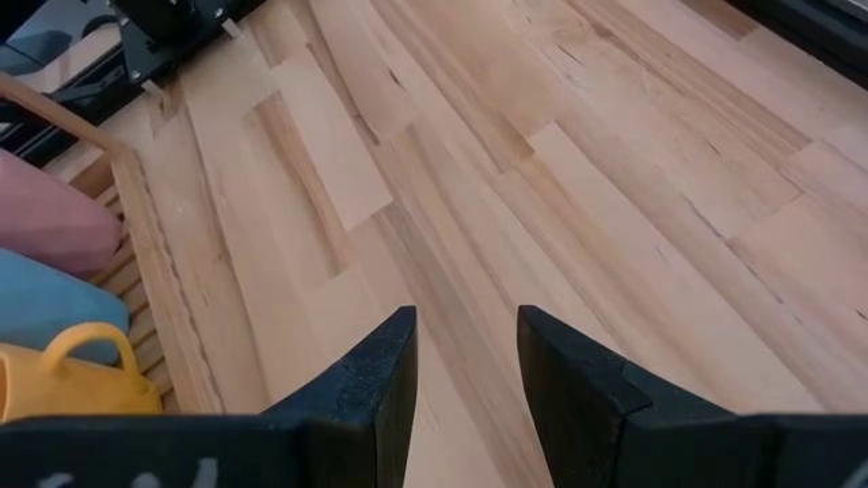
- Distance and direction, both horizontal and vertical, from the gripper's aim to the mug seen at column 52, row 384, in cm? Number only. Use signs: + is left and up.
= [21.3, -9.5]
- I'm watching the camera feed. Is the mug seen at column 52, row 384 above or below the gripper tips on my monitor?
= below
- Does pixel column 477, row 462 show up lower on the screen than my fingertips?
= yes
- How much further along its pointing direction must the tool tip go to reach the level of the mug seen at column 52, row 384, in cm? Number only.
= 9.7
